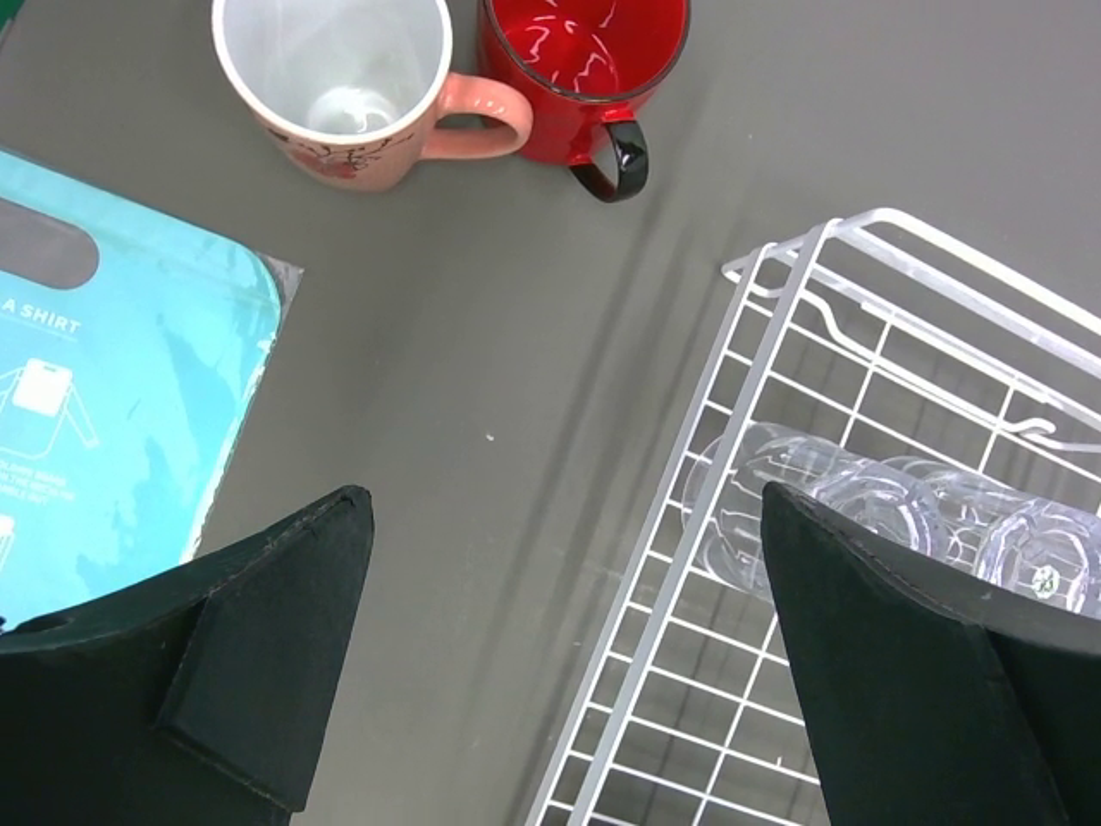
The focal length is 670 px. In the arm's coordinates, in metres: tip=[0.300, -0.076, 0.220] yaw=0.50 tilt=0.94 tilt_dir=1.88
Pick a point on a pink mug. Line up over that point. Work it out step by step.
Pink mug: pixel (336, 86)
Where the gripper would land: (469, 469)
Offset right in the image ≈ -0.066 m
Offset up in the image ≈ 0.185 m
Image right, in the arm's axes = (cos(yaw), sin(yaw)) = (cos(0.50), sin(0.50)) = (0.878, 0.479)
Image up, in the arm's axes = (-sin(yaw), cos(yaw)) = (-0.479, 0.878)
Move = offset right * image right + offset up * image up = -0.066 * (0.878, 0.479) + 0.185 * (-0.479, 0.878) = (-0.147, 0.131) m
New position = tip + move = (0.300, -0.076) + (-0.147, 0.131) = (0.153, 0.055) m
Length of the move = sqrt((-0.147)^2 + 0.131^2) = 0.197 m
Lined up to begin with (within 0.02 m)? 0.197 >= 0.02, so no
